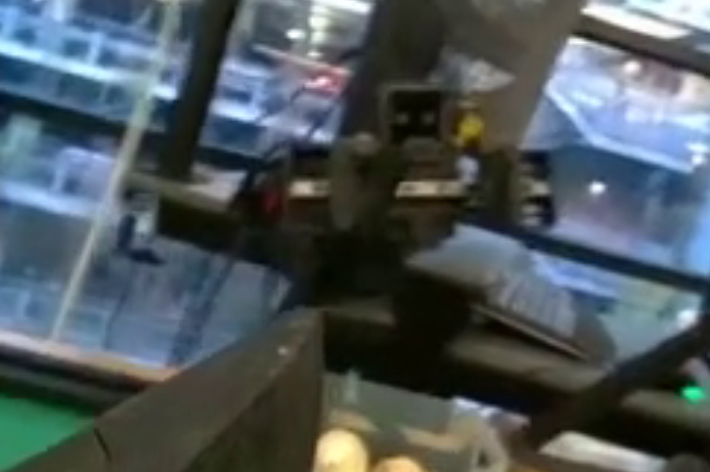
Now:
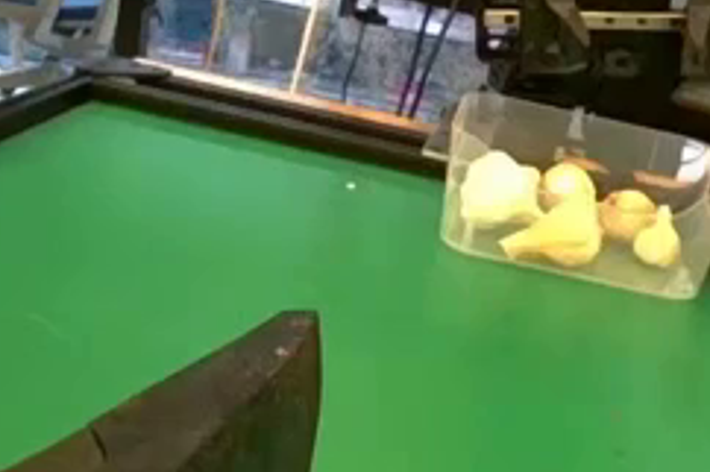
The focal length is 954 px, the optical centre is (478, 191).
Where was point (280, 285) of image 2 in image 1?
out of view
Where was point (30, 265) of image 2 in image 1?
out of view
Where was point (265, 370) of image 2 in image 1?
on the gripper
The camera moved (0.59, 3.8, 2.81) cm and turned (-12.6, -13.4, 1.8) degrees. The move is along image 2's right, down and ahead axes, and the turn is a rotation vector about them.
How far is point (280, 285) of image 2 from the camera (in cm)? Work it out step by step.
In image 1: out of view, so can't triangulate
Depth ≈ 52.7 cm
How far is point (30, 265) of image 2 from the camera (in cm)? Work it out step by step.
In image 1: out of view, so can't triangulate
Depth ≈ 49.0 cm
